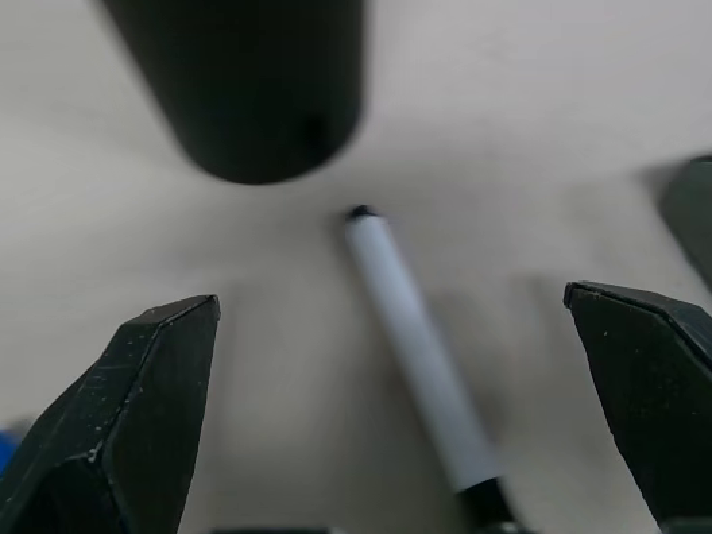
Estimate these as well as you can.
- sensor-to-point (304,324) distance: 116 millimetres
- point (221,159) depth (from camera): 125 millimetres
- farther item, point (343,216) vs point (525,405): point (343,216)
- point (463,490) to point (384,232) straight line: 55 millimetres
